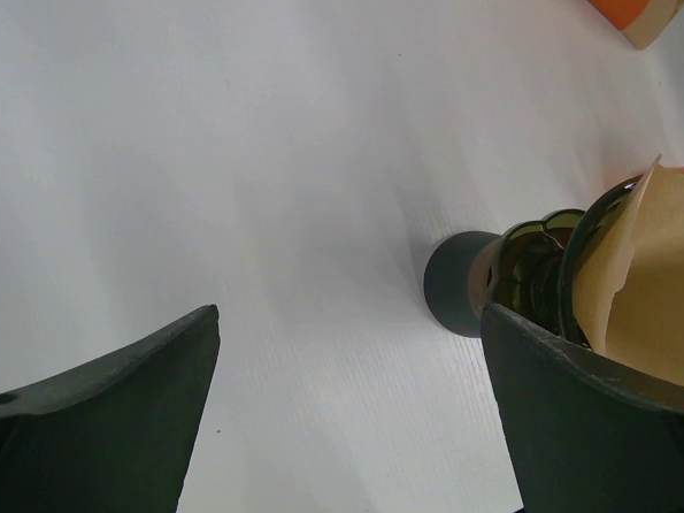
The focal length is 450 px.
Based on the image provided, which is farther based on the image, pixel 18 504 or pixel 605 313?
pixel 605 313

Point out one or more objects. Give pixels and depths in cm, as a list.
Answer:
- filter [655, 285]: 20.2 cm

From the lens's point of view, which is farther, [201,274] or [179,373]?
[201,274]

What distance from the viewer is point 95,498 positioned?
79mm

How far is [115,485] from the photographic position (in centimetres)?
8.5

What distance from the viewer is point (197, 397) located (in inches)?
5.04

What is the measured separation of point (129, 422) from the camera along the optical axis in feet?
0.297

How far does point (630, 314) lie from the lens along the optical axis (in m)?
0.209

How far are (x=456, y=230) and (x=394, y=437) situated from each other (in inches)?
7.16

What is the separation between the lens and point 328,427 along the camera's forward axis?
363 millimetres

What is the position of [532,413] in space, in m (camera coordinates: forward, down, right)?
(0.105, 0.038, 0.046)

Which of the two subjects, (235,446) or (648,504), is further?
(235,446)

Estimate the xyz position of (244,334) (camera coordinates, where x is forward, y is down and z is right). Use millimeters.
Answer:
(357, 62, -77)

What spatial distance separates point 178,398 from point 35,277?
293 mm

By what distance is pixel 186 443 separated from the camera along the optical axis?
4.74 inches

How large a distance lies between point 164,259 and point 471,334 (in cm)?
25.2

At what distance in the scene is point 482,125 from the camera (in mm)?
393
